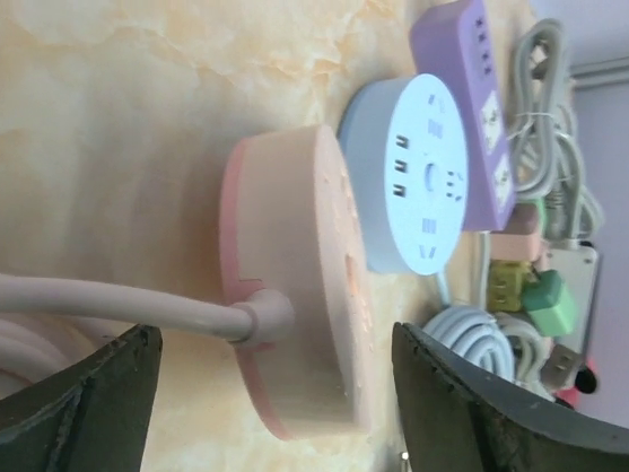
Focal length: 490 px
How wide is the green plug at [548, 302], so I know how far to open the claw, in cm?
4.0 cm
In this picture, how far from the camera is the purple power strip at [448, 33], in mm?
283 mm
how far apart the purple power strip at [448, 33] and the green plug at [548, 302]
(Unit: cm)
24.2 cm
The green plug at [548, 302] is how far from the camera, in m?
0.406 m
